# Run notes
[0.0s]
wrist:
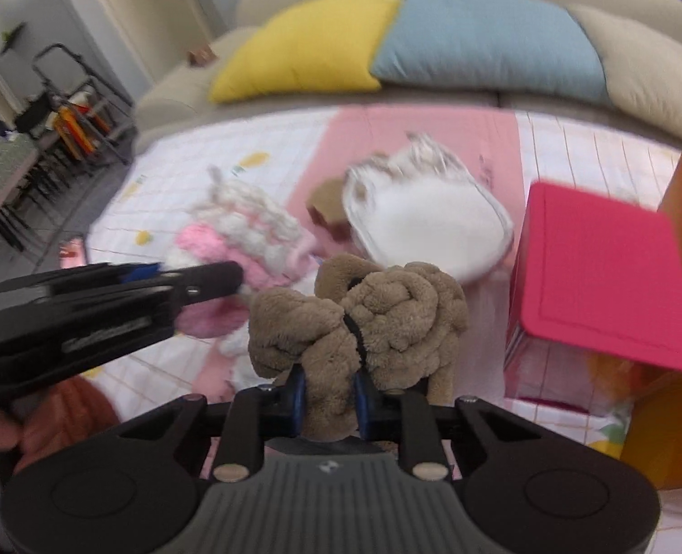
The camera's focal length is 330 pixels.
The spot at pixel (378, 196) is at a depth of 285 mm.
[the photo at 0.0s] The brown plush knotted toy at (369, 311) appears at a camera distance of 145 mm.
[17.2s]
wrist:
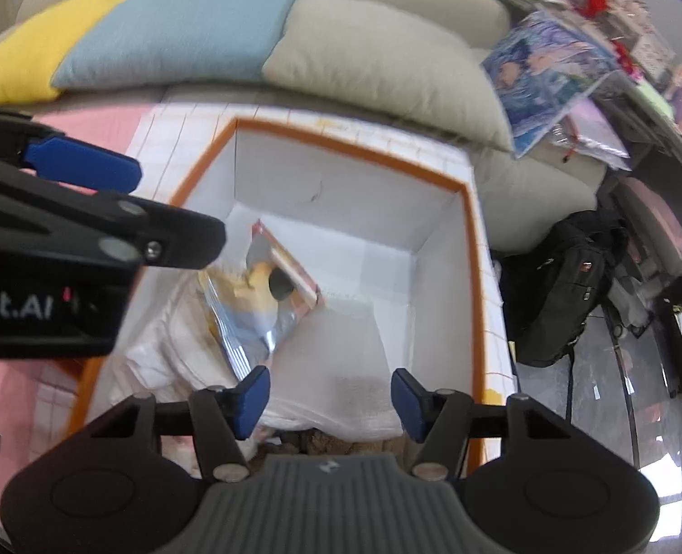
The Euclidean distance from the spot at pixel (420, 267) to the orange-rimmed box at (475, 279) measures 117 mm.
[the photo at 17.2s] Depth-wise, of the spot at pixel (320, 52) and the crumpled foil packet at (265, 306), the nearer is the crumpled foil packet at (265, 306).
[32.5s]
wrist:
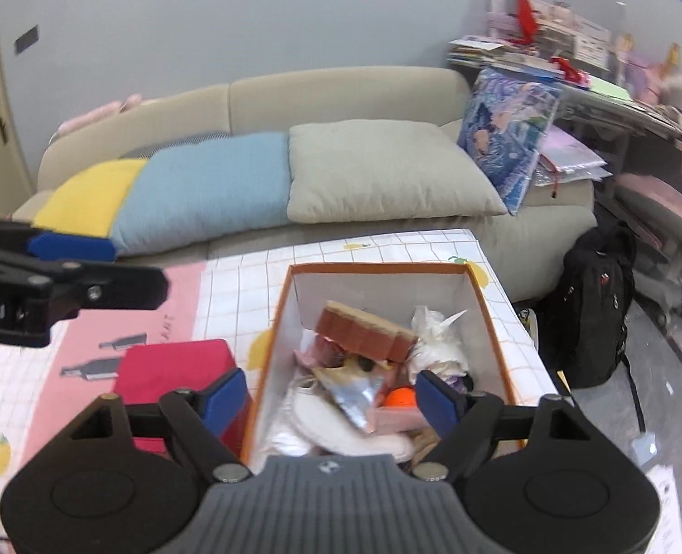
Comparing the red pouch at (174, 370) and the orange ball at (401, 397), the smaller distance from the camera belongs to the red pouch.
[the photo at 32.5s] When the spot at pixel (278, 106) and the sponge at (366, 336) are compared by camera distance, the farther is the spot at pixel (278, 106).
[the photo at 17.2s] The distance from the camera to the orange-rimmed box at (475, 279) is 223 mm.
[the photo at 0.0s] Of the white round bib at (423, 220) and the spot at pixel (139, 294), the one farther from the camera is the white round bib at (423, 220).
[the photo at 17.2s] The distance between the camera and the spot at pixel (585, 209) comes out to 675 mm.
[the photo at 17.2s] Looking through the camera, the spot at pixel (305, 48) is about 433 mm away.
